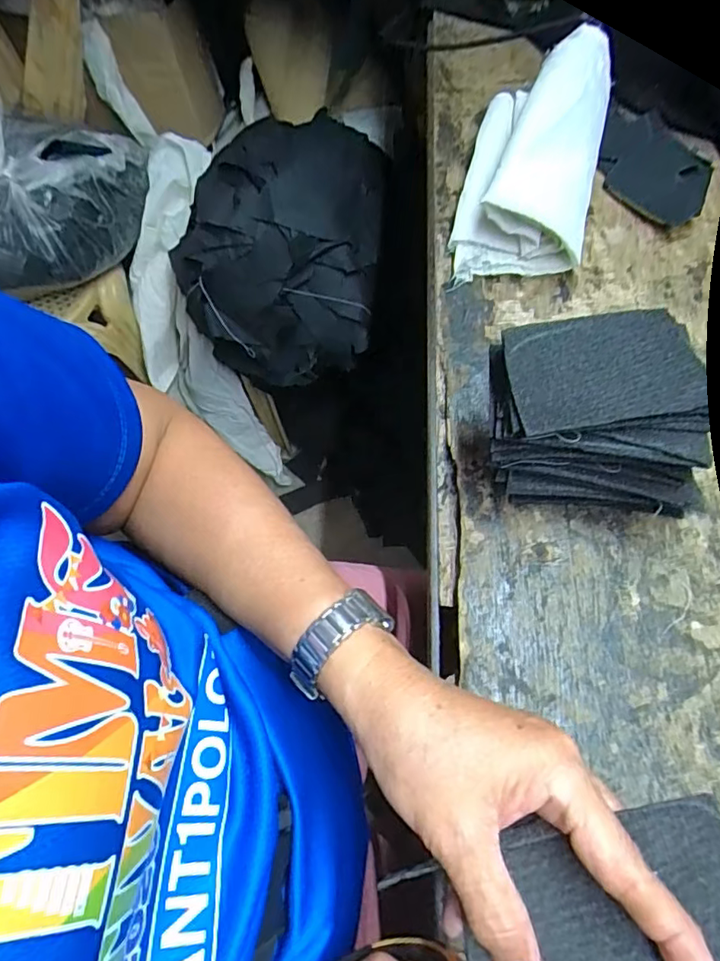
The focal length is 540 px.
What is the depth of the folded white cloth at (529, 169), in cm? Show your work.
Endpoints: (578, 26), (532, 277)
Physical span: about 20.3 cm
Span in pixels = sqrt((578 - 532)^2 + (277 - 26)^2) = 255 px
Distance from the camera = focal length * physical span / span in pixels = 540 * 20.3 / 255 = 43.0 cm
